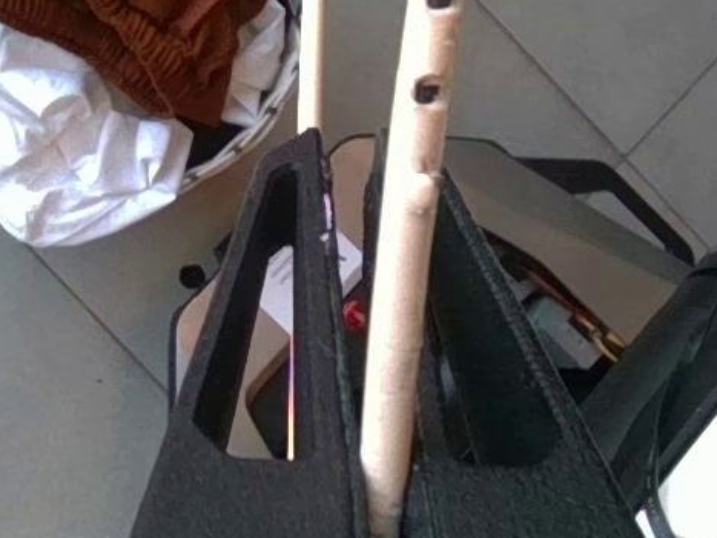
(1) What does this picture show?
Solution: A black gripper is holding a light-coloured stick with holes over an open container on a tiled floor, next to a basket of cloth.
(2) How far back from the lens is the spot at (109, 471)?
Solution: 111.5 centimeters.
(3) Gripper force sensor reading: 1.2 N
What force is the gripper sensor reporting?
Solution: 1.2 N
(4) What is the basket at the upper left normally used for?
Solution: It is normally used for holding and carrying things such as laundry.
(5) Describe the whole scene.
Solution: A black gripper with two slotted fingers holds a pale stick with holes in it, seen from above a grey tiled floor. Below it is an open container with dark edges and various items inside. At the upper left is a round basket with white and rusty brown cloth in it.
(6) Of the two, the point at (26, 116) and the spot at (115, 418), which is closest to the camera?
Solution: The point at (26, 116).
